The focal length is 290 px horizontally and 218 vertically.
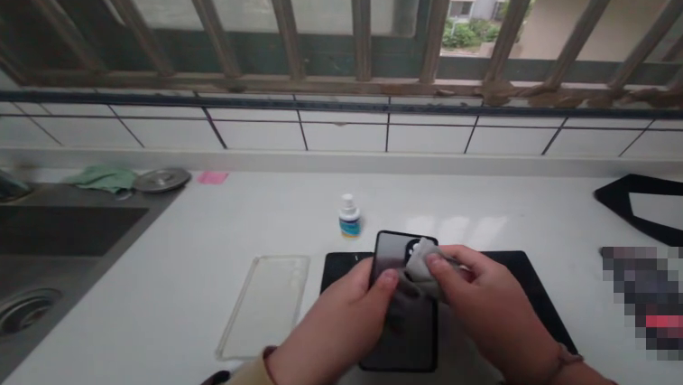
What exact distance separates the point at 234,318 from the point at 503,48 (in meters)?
0.574

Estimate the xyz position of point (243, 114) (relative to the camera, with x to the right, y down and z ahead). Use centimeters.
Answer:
(-15.7, -17.4, 50.2)

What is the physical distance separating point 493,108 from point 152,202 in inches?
23.83

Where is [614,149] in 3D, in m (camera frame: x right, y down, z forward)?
(0.533, -0.112, 0.483)

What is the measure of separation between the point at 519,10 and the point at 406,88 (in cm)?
18.8

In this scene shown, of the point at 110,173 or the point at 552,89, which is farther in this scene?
the point at 110,173

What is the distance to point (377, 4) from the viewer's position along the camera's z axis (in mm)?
467

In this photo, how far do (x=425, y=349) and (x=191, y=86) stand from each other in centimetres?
55.7

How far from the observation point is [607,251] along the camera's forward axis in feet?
1.225

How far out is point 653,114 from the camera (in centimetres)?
39.5

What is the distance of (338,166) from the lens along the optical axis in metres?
0.552

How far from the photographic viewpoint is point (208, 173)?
0.594 meters

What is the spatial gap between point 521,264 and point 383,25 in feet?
1.861

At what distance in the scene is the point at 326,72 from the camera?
0.532 meters

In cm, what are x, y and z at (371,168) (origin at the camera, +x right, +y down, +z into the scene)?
(6.0, -6.2, 54.0)

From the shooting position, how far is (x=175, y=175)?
1.903 feet

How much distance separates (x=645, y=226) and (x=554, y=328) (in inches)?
11.42

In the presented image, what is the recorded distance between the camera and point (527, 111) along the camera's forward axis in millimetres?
424

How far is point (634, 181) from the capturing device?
459 millimetres
